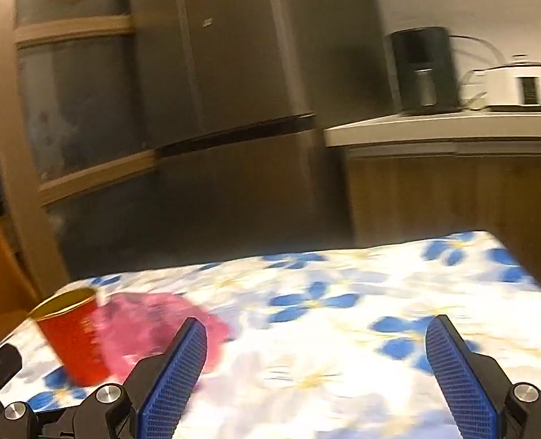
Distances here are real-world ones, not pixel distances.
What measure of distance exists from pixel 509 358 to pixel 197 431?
24.8 cm

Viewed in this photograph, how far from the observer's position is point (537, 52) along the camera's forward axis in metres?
0.85

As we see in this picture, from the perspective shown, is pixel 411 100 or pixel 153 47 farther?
pixel 153 47

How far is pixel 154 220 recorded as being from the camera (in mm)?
1380

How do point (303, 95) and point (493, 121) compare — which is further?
point (303, 95)

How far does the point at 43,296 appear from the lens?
1.01 meters

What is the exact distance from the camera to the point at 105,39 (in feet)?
3.82

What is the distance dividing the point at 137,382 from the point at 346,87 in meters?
1.06

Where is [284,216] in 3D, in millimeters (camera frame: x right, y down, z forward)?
(37, -9, 964)

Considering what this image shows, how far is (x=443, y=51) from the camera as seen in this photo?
3.110 feet

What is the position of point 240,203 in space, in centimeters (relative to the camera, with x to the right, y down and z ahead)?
(-9.1, -4.7, 105.9)

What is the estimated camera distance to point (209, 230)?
3.978 feet

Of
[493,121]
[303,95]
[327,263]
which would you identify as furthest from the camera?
[303,95]

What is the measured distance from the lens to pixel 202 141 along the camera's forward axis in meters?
1.09

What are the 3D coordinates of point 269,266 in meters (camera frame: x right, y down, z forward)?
(-0.001, 0.067, 0.507)

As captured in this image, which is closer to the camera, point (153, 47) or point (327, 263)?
point (327, 263)

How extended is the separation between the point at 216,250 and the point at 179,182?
283mm

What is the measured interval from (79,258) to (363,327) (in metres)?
1.15

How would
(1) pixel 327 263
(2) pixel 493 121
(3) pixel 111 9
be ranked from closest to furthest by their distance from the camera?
(1) pixel 327 263 → (2) pixel 493 121 → (3) pixel 111 9

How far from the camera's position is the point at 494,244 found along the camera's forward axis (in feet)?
1.29

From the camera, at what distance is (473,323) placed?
0.28m

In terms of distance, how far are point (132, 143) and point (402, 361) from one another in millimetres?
1335

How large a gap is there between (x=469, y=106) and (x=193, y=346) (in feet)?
4.08
